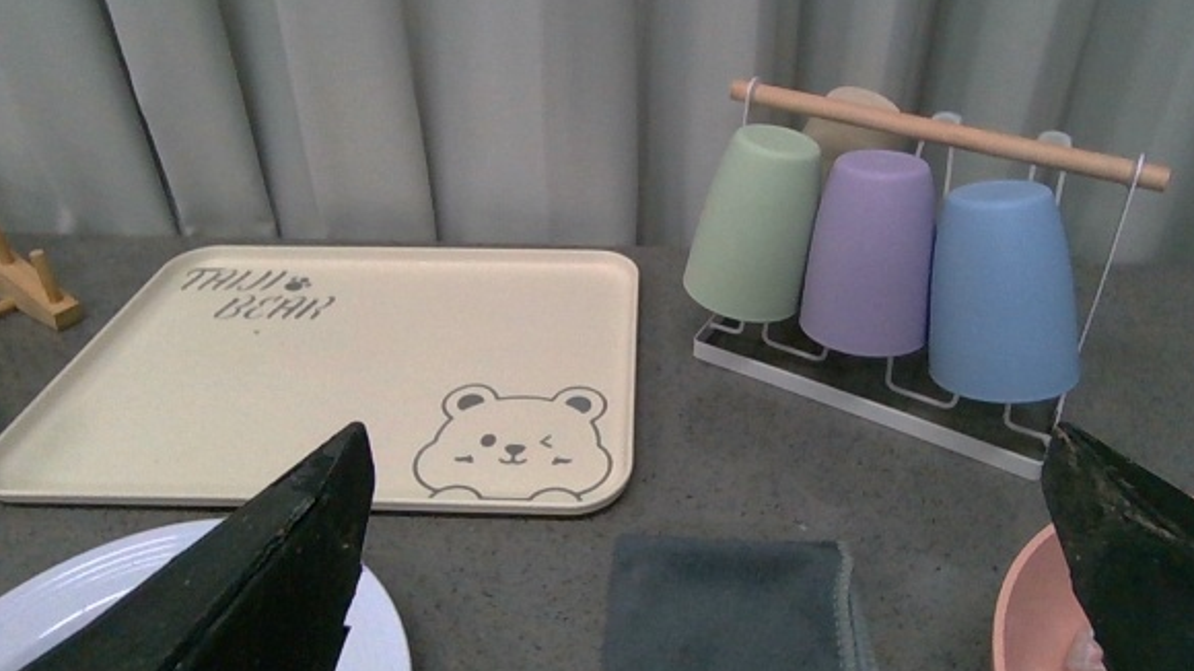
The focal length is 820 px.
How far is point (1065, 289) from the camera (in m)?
0.43
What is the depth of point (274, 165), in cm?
70.3
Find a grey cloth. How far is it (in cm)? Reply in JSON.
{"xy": [735, 641], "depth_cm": 38.0}
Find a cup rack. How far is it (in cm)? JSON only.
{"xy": [892, 394], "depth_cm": 53.0}
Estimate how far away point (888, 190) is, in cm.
45.5
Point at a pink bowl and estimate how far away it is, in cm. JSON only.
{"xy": [1042, 579], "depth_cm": 32.5}
